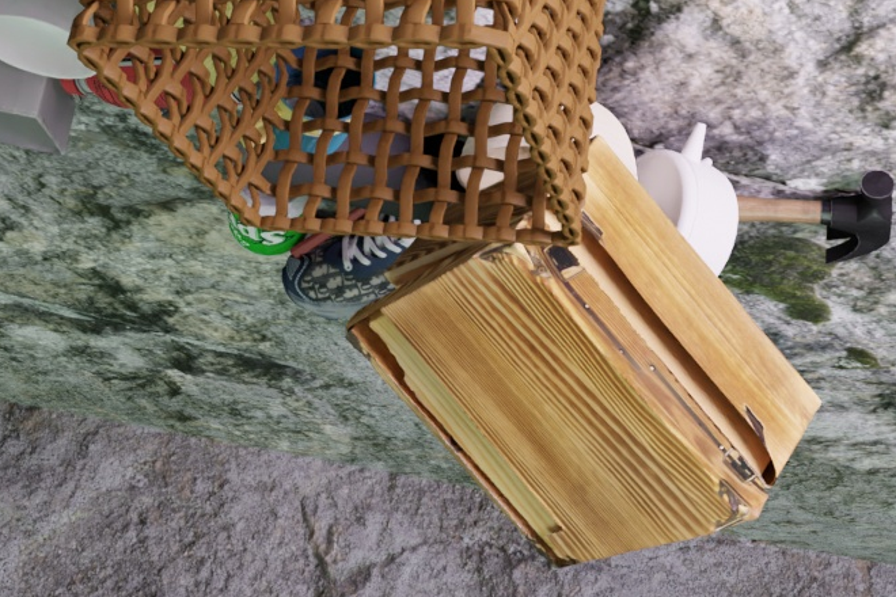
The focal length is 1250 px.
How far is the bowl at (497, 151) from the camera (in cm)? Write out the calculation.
Opposite edges: (456, 171), (635, 155)
Real span across the line of sight ≈ 14.9 cm
Span in pixels = √((635 - 456)² + (171 - 155)²) = 180 px
Depth = focal length × real span / span in pixels = 1250 × 14.9 / 180 = 103.5 cm
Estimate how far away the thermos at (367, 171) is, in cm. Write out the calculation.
Opposite edges: (262, 175), (464, 182)
Real span across the line of sight ≈ 18.1 cm
Span in pixels = √((464 - 262)² + (182 - 175)²) = 202 px
Depth = focal length × real span / span in pixels = 1250 × 18.1 / 202 = 112.0 cm
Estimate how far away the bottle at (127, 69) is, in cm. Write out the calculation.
Opposite edges: (58, 80), (240, 102)
Real span across the line of sight ≈ 15.4 cm
Span in pixels = √((240 - 58)² + (102 - 80)²) = 183 px
Depth = focal length × real span / span in pixels = 1250 × 15.4 / 183 = 105.2 cm
